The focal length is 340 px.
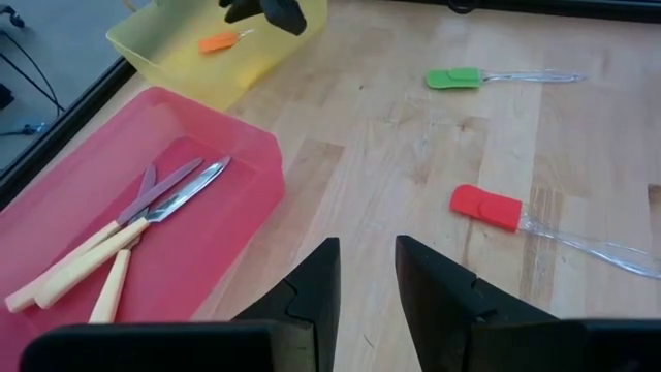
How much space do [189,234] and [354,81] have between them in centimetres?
26.5

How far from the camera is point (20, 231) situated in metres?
0.311

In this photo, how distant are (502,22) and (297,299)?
51.3 centimetres

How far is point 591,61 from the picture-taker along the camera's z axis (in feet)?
1.278

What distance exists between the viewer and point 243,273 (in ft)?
1.001

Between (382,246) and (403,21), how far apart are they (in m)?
0.345

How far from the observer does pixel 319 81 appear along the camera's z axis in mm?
432

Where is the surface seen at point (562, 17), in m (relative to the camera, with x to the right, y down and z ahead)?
(0.304, -0.228, 0.438)

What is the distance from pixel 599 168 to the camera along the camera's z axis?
1.035 ft

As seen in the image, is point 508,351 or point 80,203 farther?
point 80,203

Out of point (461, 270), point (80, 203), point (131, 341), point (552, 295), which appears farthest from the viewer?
point (80, 203)

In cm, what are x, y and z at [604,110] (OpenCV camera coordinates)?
(28.8, -8.4, 35.1)

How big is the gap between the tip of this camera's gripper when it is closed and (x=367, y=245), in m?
0.198

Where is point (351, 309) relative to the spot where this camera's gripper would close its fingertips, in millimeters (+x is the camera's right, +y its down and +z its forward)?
(5, 80, 166)

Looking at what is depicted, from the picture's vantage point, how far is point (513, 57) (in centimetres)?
40.9

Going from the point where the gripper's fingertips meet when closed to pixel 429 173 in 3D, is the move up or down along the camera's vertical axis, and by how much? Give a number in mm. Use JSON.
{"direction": "up", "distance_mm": 36}

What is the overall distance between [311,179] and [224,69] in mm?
179

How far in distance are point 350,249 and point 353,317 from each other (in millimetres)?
60

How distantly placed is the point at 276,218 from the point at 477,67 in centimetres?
30.4

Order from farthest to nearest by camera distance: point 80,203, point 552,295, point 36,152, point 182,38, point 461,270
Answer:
1. point 182,38
2. point 36,152
3. point 80,203
4. point 552,295
5. point 461,270

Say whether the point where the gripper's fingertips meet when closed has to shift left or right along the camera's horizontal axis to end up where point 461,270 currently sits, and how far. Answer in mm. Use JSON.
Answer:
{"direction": "right", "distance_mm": 20}

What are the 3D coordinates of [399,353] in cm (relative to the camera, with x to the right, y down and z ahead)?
(5.0, 12.5, 25.3)

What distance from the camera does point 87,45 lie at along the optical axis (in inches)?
86.36

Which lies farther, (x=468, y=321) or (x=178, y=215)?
(x=178, y=215)

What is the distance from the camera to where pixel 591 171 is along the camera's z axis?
31.5cm

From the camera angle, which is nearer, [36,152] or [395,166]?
[395,166]

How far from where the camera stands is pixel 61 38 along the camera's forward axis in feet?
7.477
